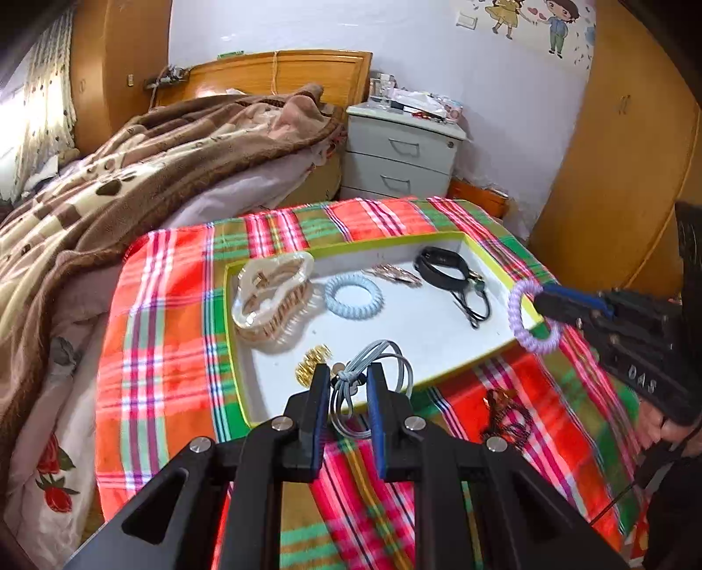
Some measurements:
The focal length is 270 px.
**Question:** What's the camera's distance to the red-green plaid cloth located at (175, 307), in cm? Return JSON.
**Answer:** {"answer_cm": 22.2}

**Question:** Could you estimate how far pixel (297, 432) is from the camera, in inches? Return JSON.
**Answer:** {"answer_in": 2.9}

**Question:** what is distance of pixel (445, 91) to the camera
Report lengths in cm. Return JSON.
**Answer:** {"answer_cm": 92.0}

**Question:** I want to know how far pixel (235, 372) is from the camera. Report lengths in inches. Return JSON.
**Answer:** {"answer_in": 6.4}

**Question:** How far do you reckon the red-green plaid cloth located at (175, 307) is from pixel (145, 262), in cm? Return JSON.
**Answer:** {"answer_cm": 10.1}

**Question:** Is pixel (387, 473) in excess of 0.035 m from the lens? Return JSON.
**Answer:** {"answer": true}

